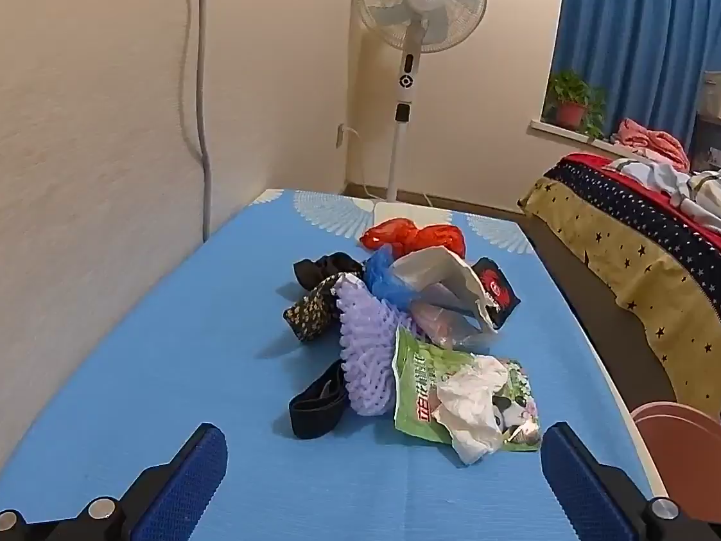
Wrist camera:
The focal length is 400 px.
Q: Can I get the width of the black strap at column 315, row 410?
A: 3.2 cm
Q: Q: distance between the green packet at column 422, row 366 and the white tissue at column 465, row 410?
A: 6.3 cm
Q: Give me the direct distance from the fan stand at column 415, row 33 to the black strap at column 315, row 410.
A: 133.2 cm
